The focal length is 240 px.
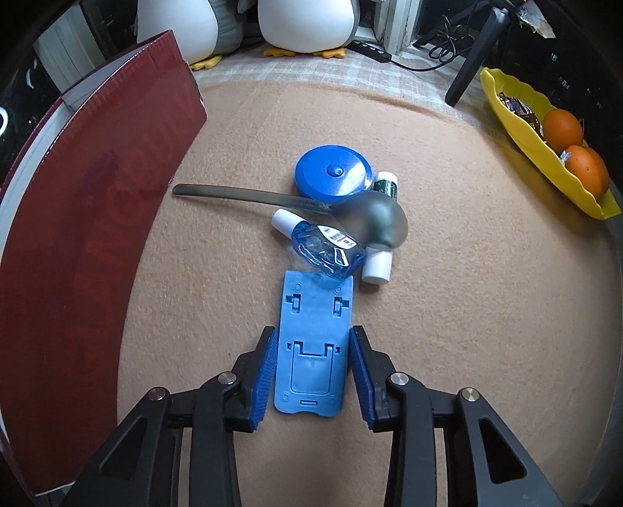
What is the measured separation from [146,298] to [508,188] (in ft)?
1.001

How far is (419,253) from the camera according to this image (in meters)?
0.139

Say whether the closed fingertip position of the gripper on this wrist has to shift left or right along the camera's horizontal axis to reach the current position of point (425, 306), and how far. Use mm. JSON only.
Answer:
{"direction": "right", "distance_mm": 65}

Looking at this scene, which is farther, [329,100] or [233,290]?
[329,100]

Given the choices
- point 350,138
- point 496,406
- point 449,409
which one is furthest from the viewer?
point 350,138

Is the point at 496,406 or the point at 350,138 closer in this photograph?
the point at 496,406

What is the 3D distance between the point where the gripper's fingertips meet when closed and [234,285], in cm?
5.5

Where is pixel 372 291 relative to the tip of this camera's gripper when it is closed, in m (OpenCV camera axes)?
(0.032, -0.025, 0.003)

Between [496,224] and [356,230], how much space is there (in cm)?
12.2

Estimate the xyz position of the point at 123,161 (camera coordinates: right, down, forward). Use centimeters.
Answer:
(-11.6, -6.7, 10.1)

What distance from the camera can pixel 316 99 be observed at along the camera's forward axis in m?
0.180

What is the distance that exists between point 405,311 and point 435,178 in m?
0.104

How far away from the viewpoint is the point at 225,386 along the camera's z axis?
0.236 ft

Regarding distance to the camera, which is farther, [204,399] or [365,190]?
[365,190]

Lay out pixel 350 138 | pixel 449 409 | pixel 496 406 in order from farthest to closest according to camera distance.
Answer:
pixel 350 138 → pixel 496 406 → pixel 449 409

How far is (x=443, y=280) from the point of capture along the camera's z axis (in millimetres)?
134

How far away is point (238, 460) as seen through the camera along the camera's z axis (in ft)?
0.347

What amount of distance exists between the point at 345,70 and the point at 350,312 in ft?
0.863

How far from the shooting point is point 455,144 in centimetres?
16.7

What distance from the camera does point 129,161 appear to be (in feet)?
0.350

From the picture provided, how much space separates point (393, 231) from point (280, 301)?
0.240 feet

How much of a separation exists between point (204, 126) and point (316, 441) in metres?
0.255

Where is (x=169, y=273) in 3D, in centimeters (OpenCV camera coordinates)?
(-9.3, 0.2, 13.6)

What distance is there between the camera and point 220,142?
0.546 ft

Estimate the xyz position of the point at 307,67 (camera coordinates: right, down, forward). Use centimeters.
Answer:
(-0.6, -23.3, 20.3)

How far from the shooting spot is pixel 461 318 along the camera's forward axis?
128mm

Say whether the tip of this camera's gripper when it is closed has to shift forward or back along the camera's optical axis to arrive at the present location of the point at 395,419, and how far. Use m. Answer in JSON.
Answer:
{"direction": "back", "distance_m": 0.066}
